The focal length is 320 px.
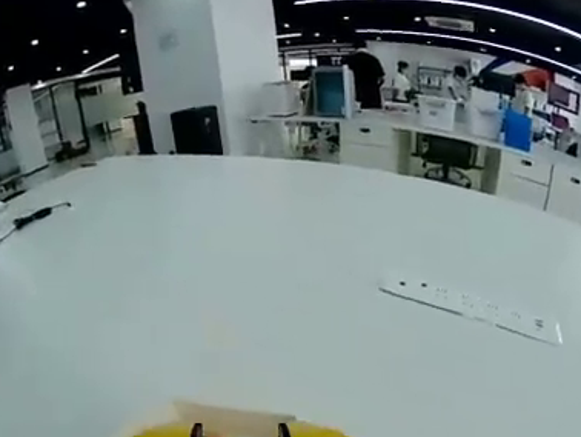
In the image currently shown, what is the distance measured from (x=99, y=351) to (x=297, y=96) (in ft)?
8.59

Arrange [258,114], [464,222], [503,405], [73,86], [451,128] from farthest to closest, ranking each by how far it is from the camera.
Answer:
[73,86] > [258,114] > [451,128] > [464,222] > [503,405]

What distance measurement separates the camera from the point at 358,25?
6.25 m

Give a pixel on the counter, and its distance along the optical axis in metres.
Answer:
(260, 276), 0.475 metres

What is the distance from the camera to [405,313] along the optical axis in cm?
39.1

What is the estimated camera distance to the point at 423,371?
302mm

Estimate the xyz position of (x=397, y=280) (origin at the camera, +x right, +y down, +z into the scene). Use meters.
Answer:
(0.159, 0.086, 0.457)

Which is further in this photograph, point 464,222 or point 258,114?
point 258,114

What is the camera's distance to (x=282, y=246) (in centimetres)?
55.9

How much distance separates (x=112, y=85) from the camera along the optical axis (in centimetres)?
646.8

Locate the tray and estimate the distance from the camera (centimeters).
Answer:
(229, 422), 22.8 centimeters

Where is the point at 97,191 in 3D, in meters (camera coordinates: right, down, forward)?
(-0.665, -0.120, 0.999)

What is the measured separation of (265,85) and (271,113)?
0.25 metres

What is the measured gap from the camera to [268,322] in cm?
38.2

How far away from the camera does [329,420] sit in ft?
0.83

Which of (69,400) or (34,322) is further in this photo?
(34,322)

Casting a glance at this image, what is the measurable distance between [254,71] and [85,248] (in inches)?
111.91

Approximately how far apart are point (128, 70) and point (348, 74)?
2434mm

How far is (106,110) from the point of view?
6587 millimetres
